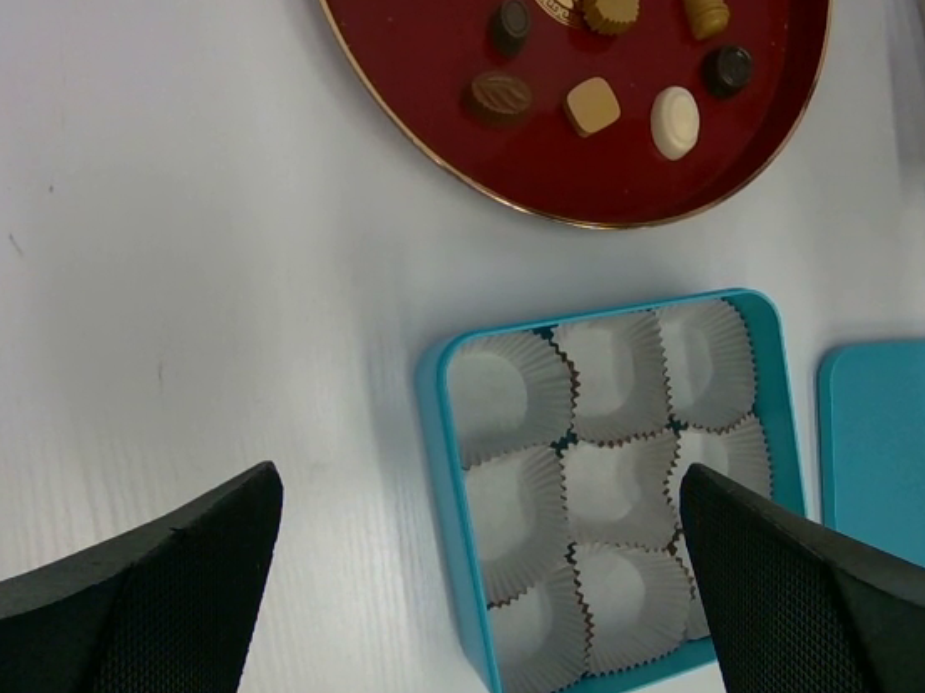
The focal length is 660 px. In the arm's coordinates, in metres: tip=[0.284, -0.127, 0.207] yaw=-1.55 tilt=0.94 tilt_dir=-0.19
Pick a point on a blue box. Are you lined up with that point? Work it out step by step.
Blue box: pixel (773, 409)
Where the gripper would land, going straight down: (376, 446)
Error right in the image ≈ 0.209 m
Error up in the image ≈ 0.020 m
Image right, in the arm's axes = (cos(yaw), sin(yaw)) = (cos(-1.55), sin(-1.55)) = (0.021, -1.000)
Image up, in the arm's axes = (-sin(yaw), cos(yaw)) = (1.000, 0.021)
Move = error right × image right + error up × image up = 0.209 × (0.021, -1.000) + 0.020 × (1.000, 0.021) = (0.024, -0.209) m
Goal = tip + move = (0.284, -0.127) + (0.024, -0.209) = (0.308, -0.336) m
Distance to move = √(0.024² + (-0.209)²) = 0.210 m
Lined up (within 0.02 m)? 0.210 ≥ 0.02, so no
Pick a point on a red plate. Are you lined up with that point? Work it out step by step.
Red plate: pixel (417, 49)
Where the gripper would land, going straight down: (376, 446)
Error right in the image ≈ 0.015 m
Error up in the image ≈ 0.199 m
Image right, in the arm's axes = (cos(yaw), sin(yaw)) = (cos(-1.55), sin(-1.55)) = (0.021, -1.000)
Image up, in the arm's axes = (-sin(yaw), cos(yaw)) = (1.000, 0.021)
Move = error right × image right + error up × image up = 0.015 × (0.021, -1.000) + 0.199 × (1.000, 0.021) = (0.199, -0.011) m
Goal = tip + move = (0.284, -0.127) + (0.199, -0.011) = (0.483, -0.138) m
Distance to move = √(0.199² + (-0.011)²) = 0.199 m
Lined up (within 0.02 m)? 0.199 ≥ 0.02, so no
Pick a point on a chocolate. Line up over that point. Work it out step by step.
Chocolate: pixel (499, 99)
Where the gripper would land, going straight down: (376, 446)
Error right in the image ≈ 0.056 m
Error up in the image ≈ 0.175 m
Image right, in the arm's axes = (cos(yaw), sin(yaw)) = (cos(-1.55), sin(-1.55)) = (0.021, -1.000)
Image up, in the arm's axes = (-sin(yaw), cos(yaw)) = (1.000, 0.021)
Move = error right × image right + error up × image up = 0.056 × (0.021, -1.000) + 0.175 × (1.000, 0.021) = (0.176, -0.052) m
Goal = tip + move = (0.284, -0.127) + (0.176, -0.052) = (0.460, -0.179) m
Distance to move = √(0.176² + (-0.052)²) = 0.184 m
Lined up before the move (within 0.02 m)? 0.184 ≥ 0.02, so no
